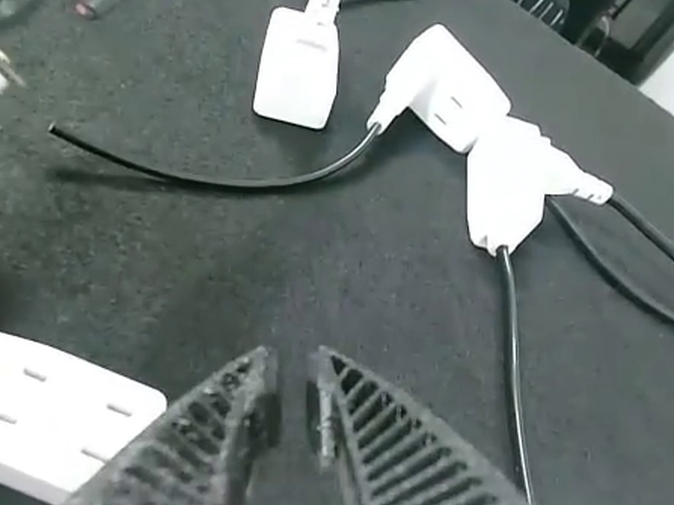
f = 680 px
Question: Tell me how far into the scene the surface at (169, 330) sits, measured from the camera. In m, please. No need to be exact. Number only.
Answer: 0.20

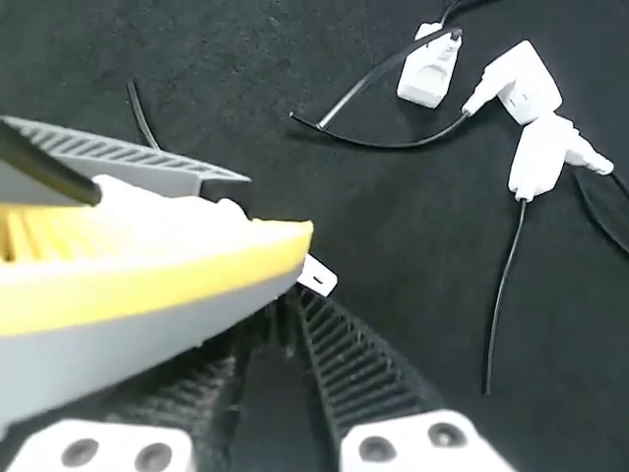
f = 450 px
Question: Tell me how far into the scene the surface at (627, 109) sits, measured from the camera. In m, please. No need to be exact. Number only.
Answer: 0.34

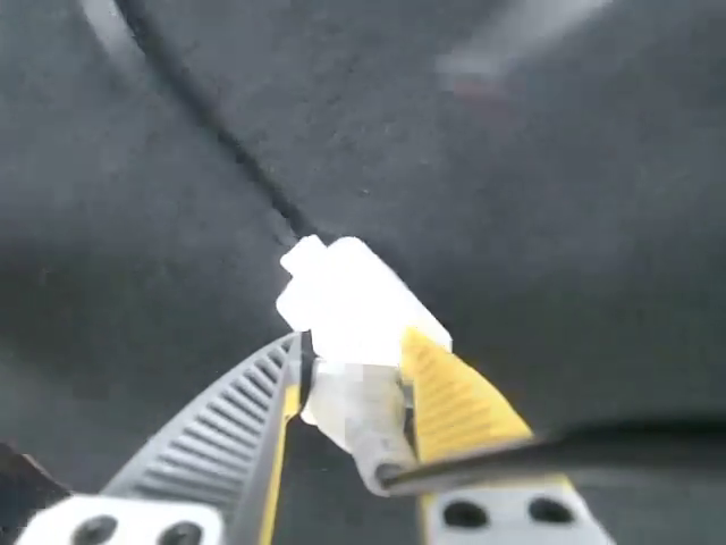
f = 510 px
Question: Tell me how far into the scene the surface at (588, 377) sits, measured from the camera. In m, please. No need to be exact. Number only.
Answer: 0.18

